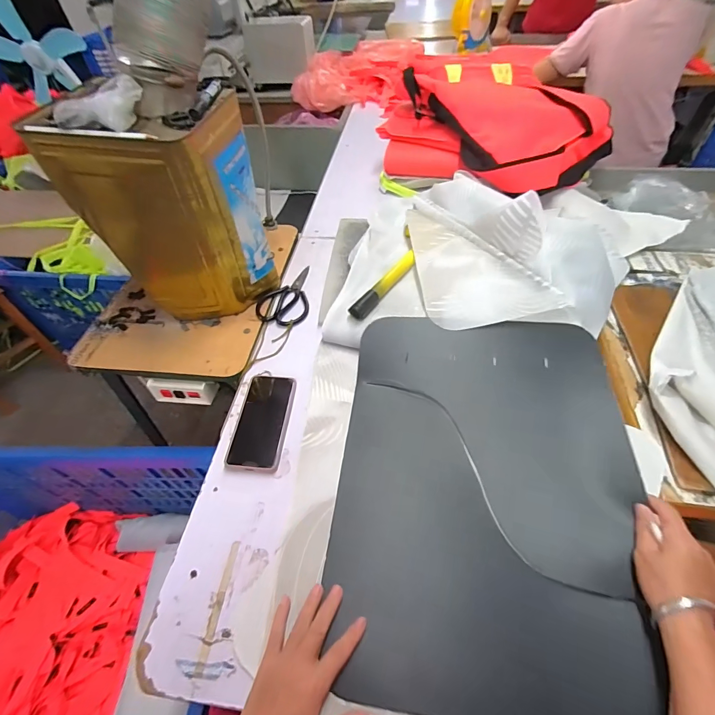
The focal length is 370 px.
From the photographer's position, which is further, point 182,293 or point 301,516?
point 182,293

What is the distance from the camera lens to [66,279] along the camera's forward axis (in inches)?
48.96

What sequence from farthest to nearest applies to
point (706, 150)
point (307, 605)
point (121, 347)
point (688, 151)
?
point (688, 151)
point (706, 150)
point (121, 347)
point (307, 605)

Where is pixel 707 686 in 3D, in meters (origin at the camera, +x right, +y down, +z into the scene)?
(0.297, 0.279, 0.313)

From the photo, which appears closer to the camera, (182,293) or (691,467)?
(691,467)

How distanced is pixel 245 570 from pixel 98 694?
0.778 meters

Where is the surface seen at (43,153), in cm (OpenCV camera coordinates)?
(-41.8, -27.1, 49.1)

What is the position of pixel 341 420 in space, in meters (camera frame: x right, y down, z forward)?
(-0.025, 0.098, 0.577)

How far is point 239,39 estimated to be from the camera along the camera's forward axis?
1.542 m

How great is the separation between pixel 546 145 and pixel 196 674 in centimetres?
109.3

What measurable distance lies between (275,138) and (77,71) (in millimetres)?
764

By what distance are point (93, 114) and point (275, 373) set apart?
0.423 meters

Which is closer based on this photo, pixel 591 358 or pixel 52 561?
pixel 591 358

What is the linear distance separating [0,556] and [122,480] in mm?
368

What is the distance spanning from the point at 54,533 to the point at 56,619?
213 mm

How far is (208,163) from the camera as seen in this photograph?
0.523 meters

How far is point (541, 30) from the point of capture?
1.955 metres

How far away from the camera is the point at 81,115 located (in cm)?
46.9

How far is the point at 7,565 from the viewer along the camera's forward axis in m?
0.923

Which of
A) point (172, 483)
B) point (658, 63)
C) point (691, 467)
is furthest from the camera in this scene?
point (658, 63)

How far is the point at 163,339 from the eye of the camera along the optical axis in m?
0.696

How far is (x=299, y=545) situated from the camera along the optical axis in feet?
1.524

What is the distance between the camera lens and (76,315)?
4.480ft
